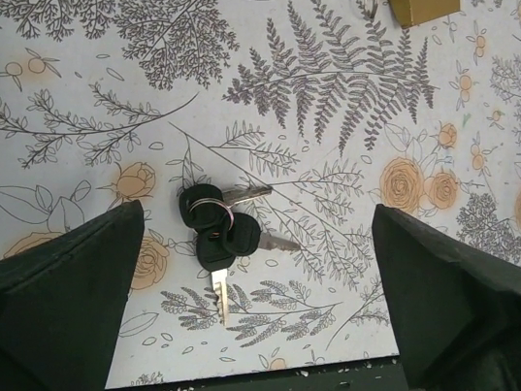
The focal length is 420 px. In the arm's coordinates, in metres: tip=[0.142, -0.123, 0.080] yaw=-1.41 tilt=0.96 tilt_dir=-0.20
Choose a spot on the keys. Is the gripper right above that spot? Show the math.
Keys: pixel (220, 231)
Going straight down, the gripper lands at: (199, 201)
Gap right in the picture: about 0.011 m
Gap up in the picture: about -0.015 m
Picture right, in the arm's axes = (cos(yaw), sin(yaw)) = (cos(-1.41), sin(-1.41)) = (0.160, -0.987)
Picture up, in the arm's axes = (-sin(yaw), cos(yaw)) = (0.987, 0.160)
Move = gap right * picture right + gap up * picture up = 0.011 * (0.160, -0.987) + (-0.015) * (0.987, 0.160) = (-0.013, -0.013) m
Goal = tip + move = (0.142, -0.123) + (-0.013, -0.013) = (0.129, -0.136) m
Length of the move = sqrt((-0.013)^2 + (-0.013)^2) = 0.018 m
Lined up (within 0.02 m)? 0.018 < 0.02, so yes
